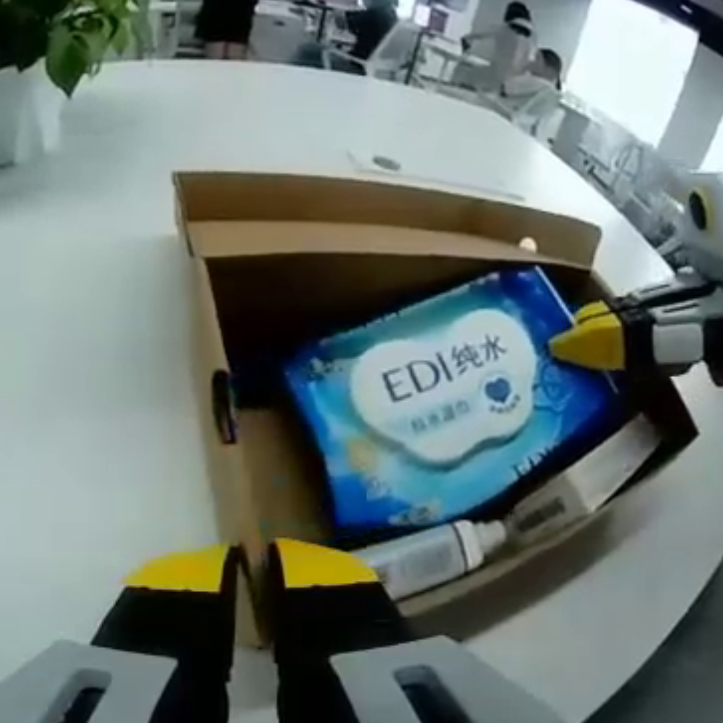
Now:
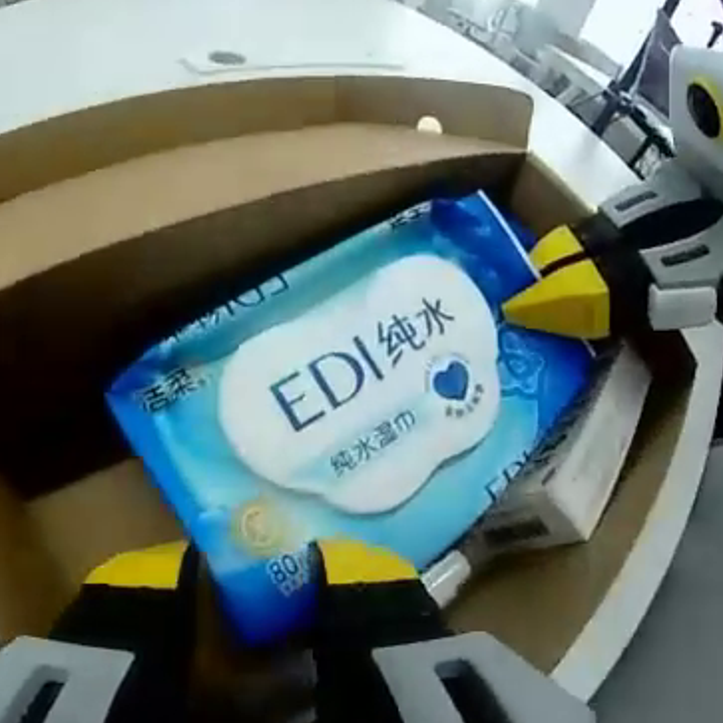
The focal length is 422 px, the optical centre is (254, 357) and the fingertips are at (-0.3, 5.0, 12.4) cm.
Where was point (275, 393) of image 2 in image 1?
[385, 378]
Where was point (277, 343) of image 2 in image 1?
[390, 350]
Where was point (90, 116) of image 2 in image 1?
[293, 181]
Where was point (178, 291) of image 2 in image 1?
[336, 309]
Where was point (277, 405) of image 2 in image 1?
[384, 385]
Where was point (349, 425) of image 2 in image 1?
[427, 403]
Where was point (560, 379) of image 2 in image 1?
[584, 405]
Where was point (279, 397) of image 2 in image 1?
[386, 380]
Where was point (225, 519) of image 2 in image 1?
[341, 446]
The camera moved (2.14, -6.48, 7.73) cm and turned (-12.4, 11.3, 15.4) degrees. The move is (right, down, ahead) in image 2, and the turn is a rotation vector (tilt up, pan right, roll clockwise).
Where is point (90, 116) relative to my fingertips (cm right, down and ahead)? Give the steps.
Same point in image 1: (293, 181)
Lens distortion: too large to triangulate
Depth ≈ 20.1 cm
Right of the camera ≈ -9.4 cm
Down from the camera ≈ -13.9 cm
Offset = (right, down, depth) − fingertips = (-9.4, -13.9, 20.1) − (-0.3, 5.0, 12.4) = (-9.1, -18.9, 7.7) cm
If I closed now, would that point be between the fingertips? no
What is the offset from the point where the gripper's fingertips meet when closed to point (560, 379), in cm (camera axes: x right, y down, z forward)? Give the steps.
Same point in image 1: (584, 405)
Lens distortion: too large to triangulate
Depth ≈ 14.2 cm
Right of the camera ≈ 12.8 cm
Down from the camera ≈ 0.9 cm
Offset = (right, down, depth) − fingertips = (12.8, 0.9, 14.2) − (-0.3, 5.0, 12.4) = (13.1, -4.1, 1.8) cm
If I closed now, would that point be between the fingertips? no
